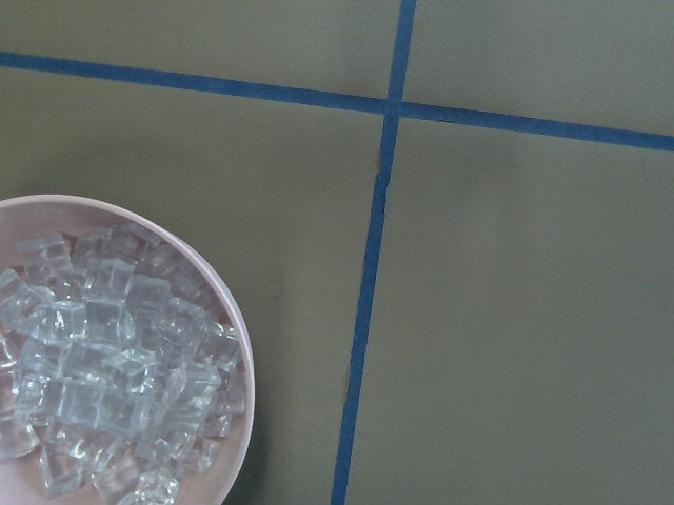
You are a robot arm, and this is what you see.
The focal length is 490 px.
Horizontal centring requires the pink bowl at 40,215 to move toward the right.
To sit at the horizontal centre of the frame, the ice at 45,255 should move right.
